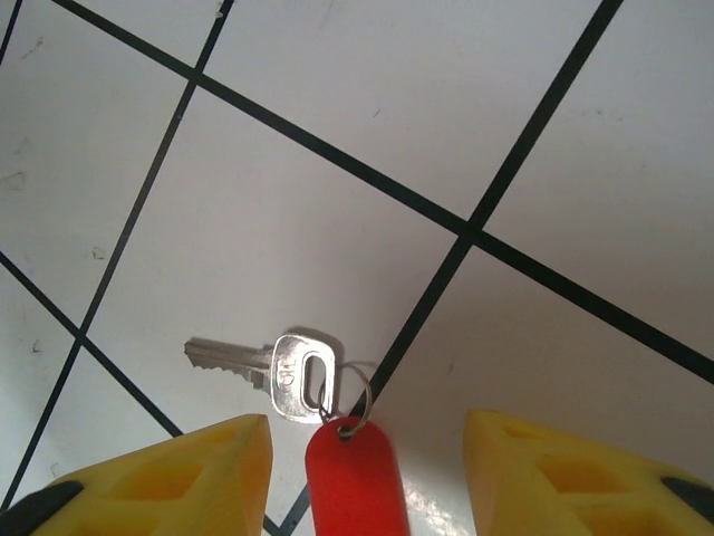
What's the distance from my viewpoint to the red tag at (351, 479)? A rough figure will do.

roughly 11cm

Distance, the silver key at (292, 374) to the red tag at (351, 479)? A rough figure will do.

roughly 3cm

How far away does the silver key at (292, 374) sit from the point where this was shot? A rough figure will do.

roughly 12cm

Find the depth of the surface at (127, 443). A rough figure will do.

roughly 15cm

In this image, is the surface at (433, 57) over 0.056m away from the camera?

yes

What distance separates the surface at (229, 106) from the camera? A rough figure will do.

roughly 13cm

